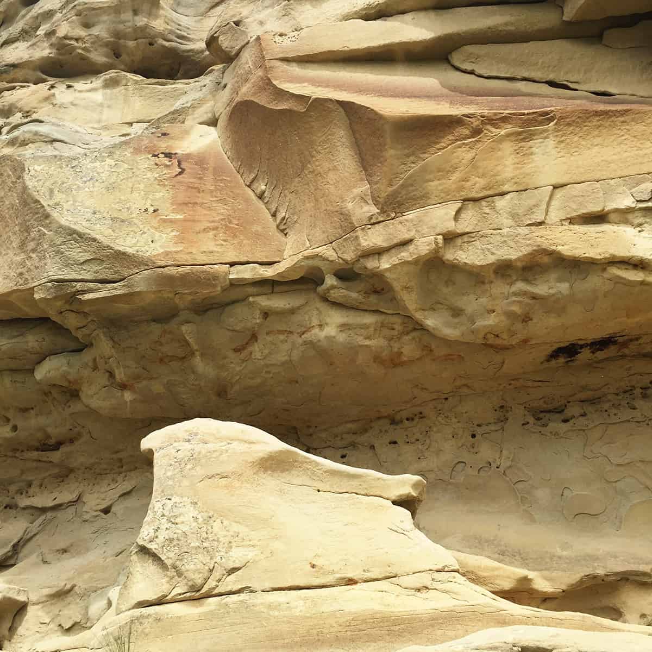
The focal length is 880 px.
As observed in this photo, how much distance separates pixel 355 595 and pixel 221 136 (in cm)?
275

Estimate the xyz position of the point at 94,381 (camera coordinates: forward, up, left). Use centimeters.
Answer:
(437, -28, 115)

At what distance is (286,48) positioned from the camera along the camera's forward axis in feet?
14.4

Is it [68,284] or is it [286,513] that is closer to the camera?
[286,513]

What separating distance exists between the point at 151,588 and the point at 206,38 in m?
3.32

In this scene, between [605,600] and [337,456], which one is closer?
[605,600]

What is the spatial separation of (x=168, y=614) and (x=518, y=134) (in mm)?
2372

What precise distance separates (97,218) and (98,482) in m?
1.50

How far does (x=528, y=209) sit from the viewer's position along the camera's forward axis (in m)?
3.61

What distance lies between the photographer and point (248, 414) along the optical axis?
4.43 meters

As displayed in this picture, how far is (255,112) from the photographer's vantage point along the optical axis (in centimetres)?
429

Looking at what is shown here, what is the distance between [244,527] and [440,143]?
1.85 m

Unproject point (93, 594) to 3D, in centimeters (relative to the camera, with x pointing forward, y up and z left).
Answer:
(401, -123, 106)

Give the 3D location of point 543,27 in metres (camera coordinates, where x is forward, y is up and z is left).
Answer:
(4.16, 1.42, -1.04)

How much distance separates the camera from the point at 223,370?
167 inches

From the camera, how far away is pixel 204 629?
2596mm

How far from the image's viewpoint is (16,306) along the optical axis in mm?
4262

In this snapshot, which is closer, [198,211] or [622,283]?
[622,283]

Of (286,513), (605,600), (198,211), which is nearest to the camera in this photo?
(286,513)

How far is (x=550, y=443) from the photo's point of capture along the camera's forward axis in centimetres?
405

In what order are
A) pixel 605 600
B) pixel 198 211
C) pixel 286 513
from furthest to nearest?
pixel 198 211 > pixel 605 600 > pixel 286 513

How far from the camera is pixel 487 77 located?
4.19 metres

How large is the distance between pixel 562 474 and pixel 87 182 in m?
2.64
